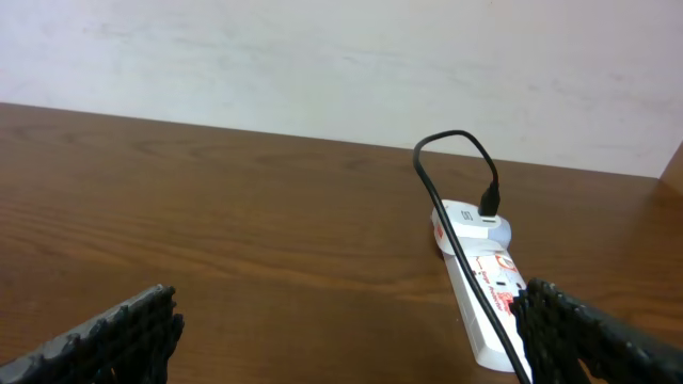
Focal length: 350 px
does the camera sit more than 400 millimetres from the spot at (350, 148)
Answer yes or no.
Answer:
Yes
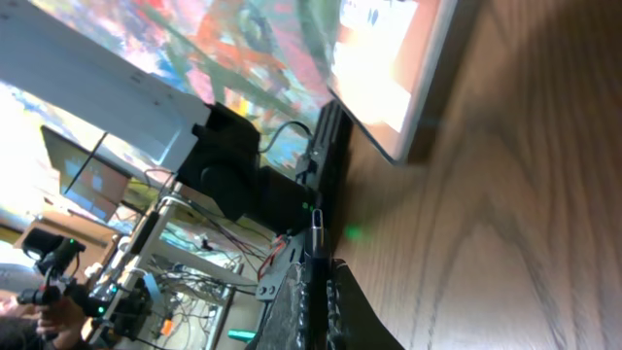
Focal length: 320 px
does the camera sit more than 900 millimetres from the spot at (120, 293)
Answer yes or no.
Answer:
Yes
